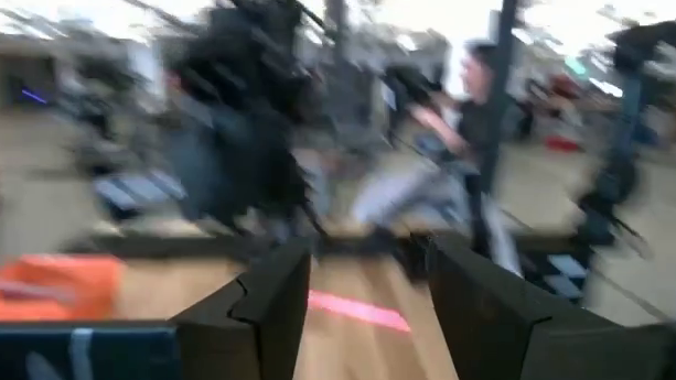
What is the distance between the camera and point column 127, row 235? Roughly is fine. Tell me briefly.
I'd say 69 cm.
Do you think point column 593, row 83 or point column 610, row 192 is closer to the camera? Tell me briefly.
Point column 610, row 192 is closest.
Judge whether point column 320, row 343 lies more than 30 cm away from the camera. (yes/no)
Yes.
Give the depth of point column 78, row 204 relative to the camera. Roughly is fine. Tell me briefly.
Roughly 331 cm.
